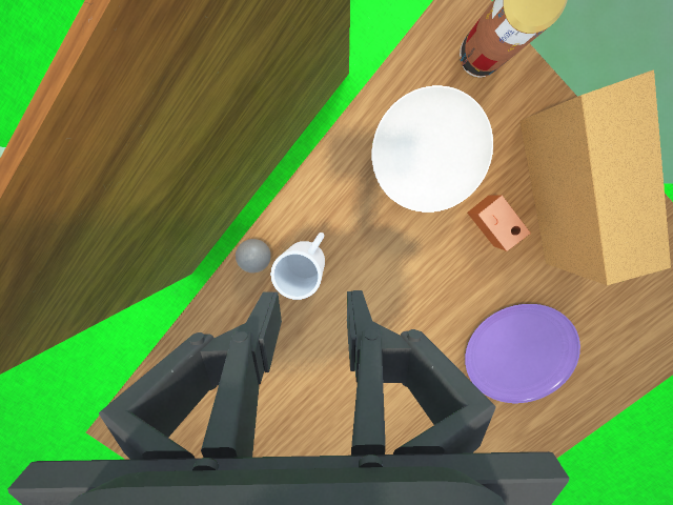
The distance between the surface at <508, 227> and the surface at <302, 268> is 33.7 cm.
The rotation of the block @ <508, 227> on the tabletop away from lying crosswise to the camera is 48°.
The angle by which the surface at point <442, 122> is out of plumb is 59°.
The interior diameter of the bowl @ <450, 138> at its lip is 16.4 cm.
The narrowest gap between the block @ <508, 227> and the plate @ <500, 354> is 10.8 cm.
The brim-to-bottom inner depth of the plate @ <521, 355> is 1.1 cm.
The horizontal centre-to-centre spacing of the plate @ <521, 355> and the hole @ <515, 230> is 23.7 cm.
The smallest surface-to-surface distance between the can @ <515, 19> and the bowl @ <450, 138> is 4.8 cm.
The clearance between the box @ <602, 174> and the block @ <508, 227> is 3.7 cm.
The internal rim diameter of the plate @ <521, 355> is 19.5 cm.
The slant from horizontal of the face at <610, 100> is 0°.
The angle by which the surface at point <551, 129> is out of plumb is 0°.
